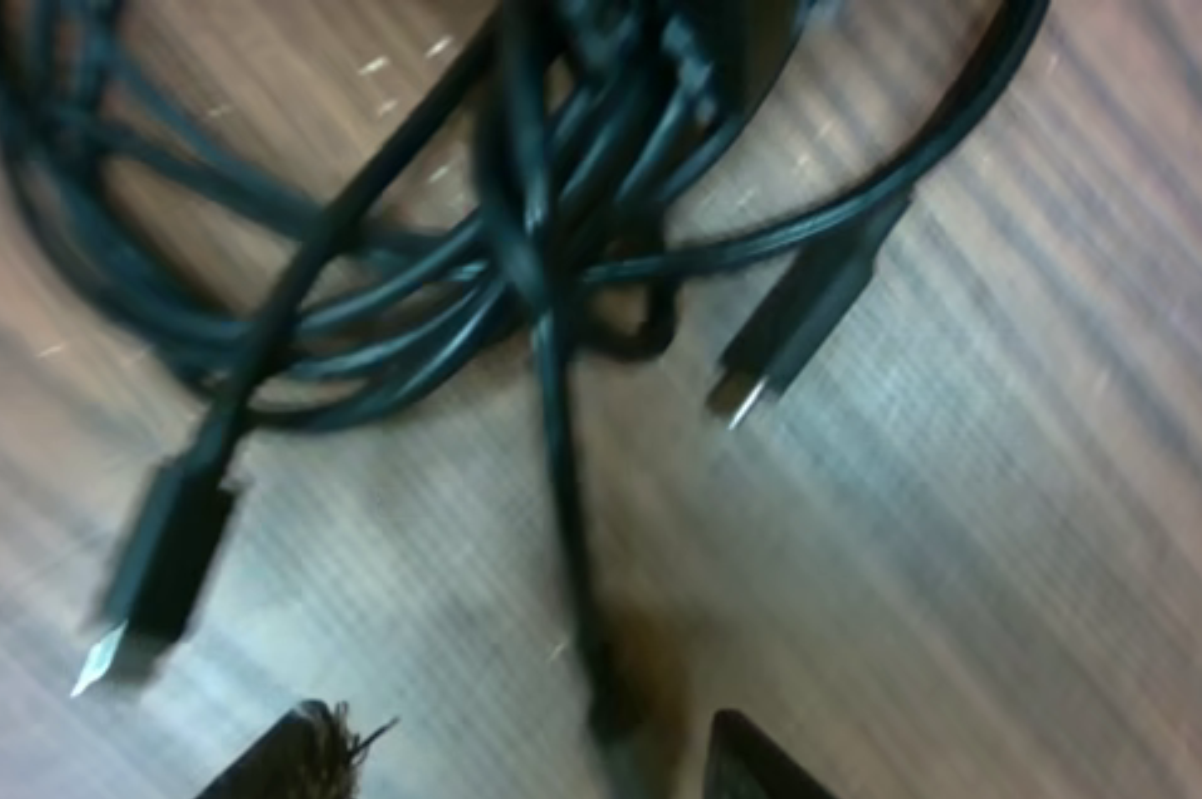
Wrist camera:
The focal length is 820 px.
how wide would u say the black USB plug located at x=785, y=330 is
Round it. Approx. 1 centimeter.
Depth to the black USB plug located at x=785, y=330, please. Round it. Approx. 12 centimeters.
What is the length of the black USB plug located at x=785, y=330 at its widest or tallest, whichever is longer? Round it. Approx. 4 centimeters.
